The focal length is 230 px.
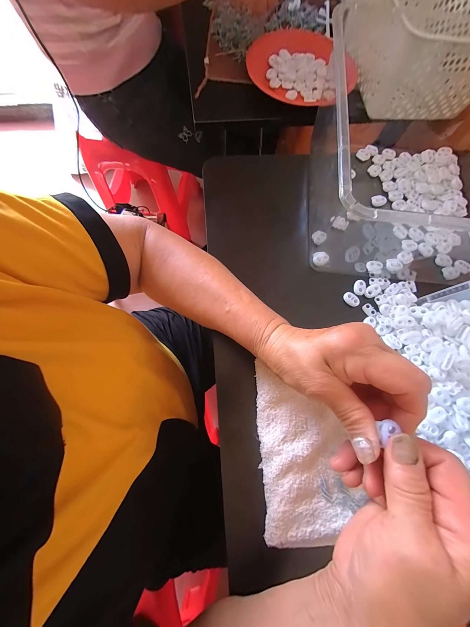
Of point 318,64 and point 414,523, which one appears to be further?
point 318,64

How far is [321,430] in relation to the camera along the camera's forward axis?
0.251m

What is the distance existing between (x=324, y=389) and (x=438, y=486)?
8.7 centimetres

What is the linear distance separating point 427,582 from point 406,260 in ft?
1.116

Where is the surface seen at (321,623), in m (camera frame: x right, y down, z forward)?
(0.058, 0.207, 0.152)

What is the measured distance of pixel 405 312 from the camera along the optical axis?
0.964 ft

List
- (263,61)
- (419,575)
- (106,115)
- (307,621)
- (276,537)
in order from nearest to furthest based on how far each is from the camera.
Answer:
(419,575), (307,621), (276,537), (263,61), (106,115)

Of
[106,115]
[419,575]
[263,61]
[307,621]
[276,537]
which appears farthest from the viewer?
[106,115]

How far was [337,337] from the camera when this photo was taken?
16.2cm

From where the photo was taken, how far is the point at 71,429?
6.73 inches

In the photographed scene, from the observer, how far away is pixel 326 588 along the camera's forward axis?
0.161 meters

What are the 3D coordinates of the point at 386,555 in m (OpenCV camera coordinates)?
(0.087, 0.140, 0.131)

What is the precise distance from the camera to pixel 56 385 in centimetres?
16.6

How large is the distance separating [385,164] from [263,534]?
0.549 m

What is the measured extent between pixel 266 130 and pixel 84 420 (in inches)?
24.87

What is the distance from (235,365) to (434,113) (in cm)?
56.8

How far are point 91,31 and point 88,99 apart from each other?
133mm

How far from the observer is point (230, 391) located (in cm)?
28.8

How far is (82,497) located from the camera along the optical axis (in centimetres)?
16.3

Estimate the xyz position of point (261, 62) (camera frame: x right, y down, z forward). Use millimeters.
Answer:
(50, -478, 433)

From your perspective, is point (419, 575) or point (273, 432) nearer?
point (419, 575)

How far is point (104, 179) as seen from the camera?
920 millimetres
